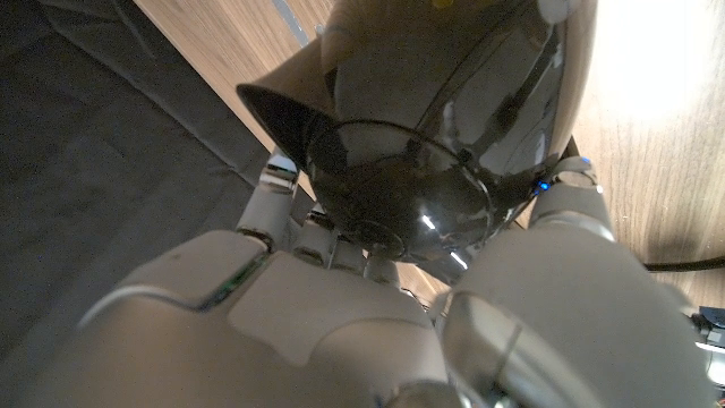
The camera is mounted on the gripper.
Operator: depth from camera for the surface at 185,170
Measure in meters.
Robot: 0.446 m.
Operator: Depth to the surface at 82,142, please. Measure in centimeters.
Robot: 35.7 cm.
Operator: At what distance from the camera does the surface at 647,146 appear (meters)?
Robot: 0.223 m.
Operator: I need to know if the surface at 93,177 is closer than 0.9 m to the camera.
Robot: Yes.
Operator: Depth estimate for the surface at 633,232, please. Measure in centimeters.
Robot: 28.7 cm.
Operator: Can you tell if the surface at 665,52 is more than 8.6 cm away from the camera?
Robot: Yes.
